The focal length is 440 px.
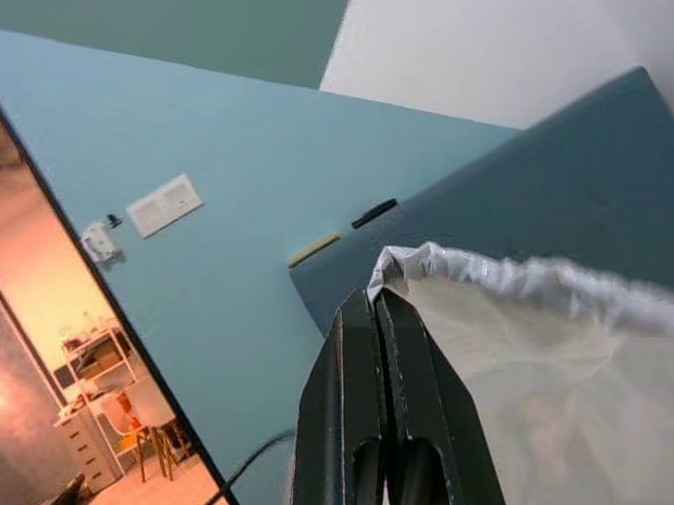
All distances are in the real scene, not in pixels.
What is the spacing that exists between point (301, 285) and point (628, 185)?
26.21 inches

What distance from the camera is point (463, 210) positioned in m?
0.860

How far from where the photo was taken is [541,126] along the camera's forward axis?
0.848m

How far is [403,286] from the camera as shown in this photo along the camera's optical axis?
0.350 ft

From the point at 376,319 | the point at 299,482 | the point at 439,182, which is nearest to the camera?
the point at 299,482

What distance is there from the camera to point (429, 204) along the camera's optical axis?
86.1cm

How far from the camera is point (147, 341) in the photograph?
3.233 ft

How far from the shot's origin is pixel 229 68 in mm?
932

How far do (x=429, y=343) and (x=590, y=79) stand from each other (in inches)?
38.20

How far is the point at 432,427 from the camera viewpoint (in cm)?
6.7

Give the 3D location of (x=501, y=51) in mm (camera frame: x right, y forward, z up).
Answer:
(325, 862, 397)

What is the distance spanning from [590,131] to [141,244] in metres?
0.964

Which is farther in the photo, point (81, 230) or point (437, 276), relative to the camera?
point (81, 230)

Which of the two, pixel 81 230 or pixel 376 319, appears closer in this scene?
pixel 376 319

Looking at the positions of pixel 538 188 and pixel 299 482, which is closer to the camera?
pixel 299 482

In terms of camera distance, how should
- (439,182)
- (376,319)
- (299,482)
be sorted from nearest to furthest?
1. (299,482)
2. (376,319)
3. (439,182)

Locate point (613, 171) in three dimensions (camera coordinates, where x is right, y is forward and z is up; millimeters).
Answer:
(536, 851, 157)

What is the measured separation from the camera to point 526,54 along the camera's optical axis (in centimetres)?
85.8

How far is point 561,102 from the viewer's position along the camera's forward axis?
889 millimetres

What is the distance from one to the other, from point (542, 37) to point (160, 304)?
3.140ft

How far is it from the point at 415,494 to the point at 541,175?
897 millimetres

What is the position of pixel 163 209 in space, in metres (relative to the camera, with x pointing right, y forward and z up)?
(-0.382, 0.967, 0.095)

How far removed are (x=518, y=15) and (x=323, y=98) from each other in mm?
407
